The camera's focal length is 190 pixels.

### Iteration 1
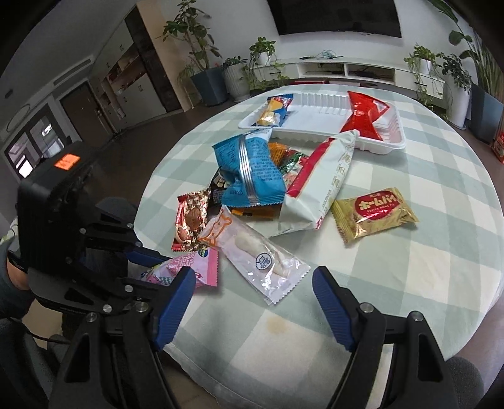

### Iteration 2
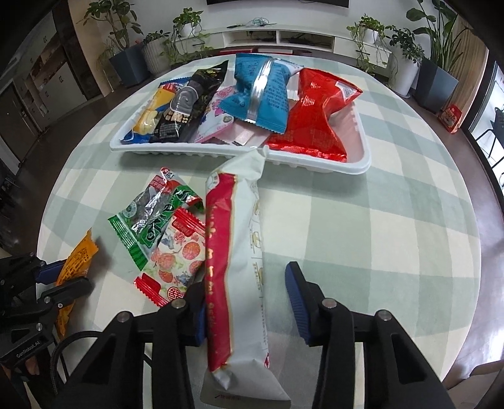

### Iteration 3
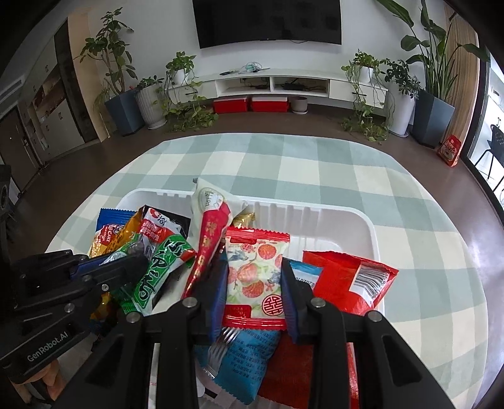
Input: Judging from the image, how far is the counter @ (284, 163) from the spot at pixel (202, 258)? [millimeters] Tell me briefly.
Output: Somewhere around 193 millimetres.
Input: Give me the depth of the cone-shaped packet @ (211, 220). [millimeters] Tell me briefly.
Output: The cone-shaped packet @ (211, 220) sits about 116 millimetres away.
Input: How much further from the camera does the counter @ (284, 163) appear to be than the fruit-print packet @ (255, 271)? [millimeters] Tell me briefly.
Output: I'd say 155 millimetres.
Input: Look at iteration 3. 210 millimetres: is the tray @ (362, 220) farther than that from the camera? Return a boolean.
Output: False
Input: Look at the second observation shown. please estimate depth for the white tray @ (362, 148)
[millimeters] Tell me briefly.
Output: The camera is 138 millimetres from the white tray @ (362, 148).
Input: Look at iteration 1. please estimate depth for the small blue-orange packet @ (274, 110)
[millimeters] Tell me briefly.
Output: Looks like 310 millimetres.
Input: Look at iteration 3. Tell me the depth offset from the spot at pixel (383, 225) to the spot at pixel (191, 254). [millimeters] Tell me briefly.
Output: Estimated -77 millimetres.
